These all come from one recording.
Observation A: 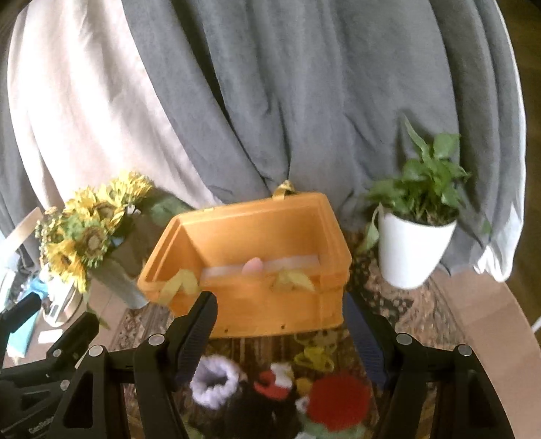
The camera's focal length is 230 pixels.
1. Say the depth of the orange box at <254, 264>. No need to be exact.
453 millimetres
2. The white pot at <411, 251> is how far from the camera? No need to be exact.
298 millimetres
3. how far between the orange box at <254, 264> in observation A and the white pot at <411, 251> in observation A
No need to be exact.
295 millimetres
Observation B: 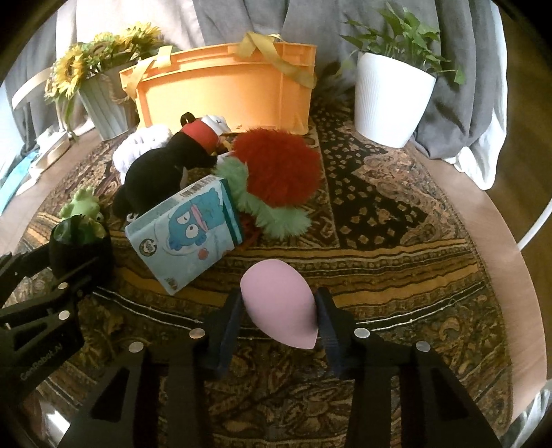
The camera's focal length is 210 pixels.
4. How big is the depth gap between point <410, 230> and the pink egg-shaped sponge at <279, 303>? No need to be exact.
78 millimetres
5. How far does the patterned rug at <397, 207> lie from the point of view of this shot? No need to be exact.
205 millimetres
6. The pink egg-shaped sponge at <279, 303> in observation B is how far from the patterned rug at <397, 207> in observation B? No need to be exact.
175 millimetres
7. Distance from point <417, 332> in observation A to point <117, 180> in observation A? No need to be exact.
575 millimetres
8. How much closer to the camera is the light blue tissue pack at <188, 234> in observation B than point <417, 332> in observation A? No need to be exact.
155 millimetres
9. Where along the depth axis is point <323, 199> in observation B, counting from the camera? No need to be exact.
203 millimetres
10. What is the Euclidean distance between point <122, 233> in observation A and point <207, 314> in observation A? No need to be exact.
355 millimetres
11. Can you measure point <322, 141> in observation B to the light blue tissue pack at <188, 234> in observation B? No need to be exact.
248 millimetres
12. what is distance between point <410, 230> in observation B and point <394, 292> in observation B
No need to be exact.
78 millimetres
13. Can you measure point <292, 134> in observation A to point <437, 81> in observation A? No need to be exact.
266 millimetres
